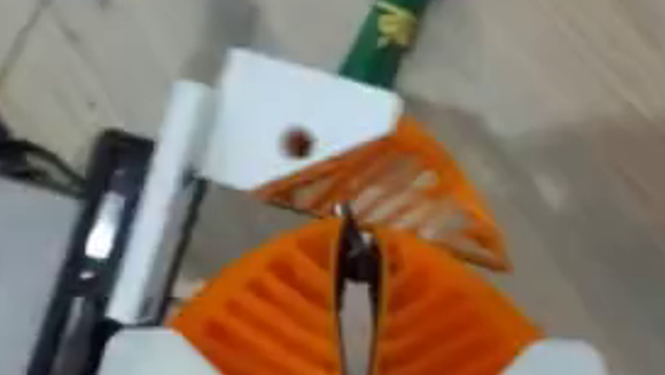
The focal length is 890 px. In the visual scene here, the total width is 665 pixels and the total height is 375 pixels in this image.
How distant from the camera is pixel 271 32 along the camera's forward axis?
44.1cm

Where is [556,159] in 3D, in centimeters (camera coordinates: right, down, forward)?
(10.2, -1.3, 40.9)

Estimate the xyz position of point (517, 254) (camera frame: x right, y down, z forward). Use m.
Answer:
(0.086, 0.031, 0.416)

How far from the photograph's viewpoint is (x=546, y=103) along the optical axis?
0.408 m

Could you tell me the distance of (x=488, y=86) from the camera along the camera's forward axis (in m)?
0.414

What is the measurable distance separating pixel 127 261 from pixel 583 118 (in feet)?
0.786

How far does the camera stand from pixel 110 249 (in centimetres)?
24.4

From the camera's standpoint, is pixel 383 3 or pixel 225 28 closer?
pixel 383 3

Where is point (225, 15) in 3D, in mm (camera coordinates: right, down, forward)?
(-54, -86, 447)

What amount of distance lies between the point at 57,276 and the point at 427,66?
23.0 centimetres

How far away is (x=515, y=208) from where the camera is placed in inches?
16.34

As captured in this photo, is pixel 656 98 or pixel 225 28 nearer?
pixel 656 98

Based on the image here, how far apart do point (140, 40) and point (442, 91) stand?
15.9 centimetres

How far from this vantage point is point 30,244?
23.6cm

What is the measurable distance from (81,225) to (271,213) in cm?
20.5

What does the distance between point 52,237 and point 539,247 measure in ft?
0.799

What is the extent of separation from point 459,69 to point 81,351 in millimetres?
240

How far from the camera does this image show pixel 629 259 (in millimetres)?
403

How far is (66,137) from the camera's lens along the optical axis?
1.561ft

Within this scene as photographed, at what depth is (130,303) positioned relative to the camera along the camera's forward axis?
241 millimetres
